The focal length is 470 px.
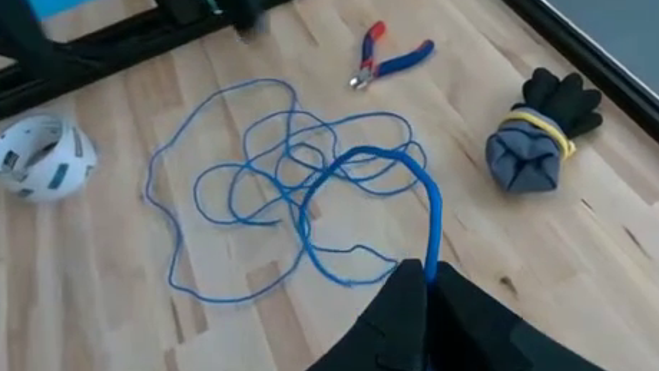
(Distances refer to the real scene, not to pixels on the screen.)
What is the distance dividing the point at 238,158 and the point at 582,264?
35.3 centimetres

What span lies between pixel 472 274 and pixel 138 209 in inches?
13.49

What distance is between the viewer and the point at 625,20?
1560mm

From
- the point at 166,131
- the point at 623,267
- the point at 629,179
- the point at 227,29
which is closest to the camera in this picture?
the point at 623,267

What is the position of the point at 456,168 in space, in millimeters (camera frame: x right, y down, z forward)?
(124, -17, 444)

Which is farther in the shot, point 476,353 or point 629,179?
point 629,179

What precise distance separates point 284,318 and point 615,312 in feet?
0.89

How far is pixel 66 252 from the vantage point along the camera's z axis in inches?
19.31

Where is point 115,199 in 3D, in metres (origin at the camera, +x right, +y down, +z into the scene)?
(-0.224, 0.016, 0.516)

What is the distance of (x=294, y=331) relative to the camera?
0.39 m

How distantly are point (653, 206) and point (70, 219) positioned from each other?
0.57 meters

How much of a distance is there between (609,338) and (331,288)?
0.745 feet

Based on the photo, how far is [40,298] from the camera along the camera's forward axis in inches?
18.38

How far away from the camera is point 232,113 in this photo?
1.802 feet

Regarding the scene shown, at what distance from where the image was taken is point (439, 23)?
561 millimetres

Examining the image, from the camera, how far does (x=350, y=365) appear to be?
60 mm

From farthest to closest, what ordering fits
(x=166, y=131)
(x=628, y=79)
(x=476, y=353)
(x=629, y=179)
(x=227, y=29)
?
1. (x=227, y=29)
2. (x=166, y=131)
3. (x=628, y=79)
4. (x=629, y=179)
5. (x=476, y=353)

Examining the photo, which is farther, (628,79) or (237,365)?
(628,79)

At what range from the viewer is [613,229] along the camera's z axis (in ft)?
1.23

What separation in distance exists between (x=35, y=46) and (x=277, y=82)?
0.47m

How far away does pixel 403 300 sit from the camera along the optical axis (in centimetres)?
8.1

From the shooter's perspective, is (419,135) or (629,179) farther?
(419,135)

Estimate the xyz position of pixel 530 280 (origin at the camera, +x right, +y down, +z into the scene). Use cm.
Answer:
(16.8, 7.9, 36.8)
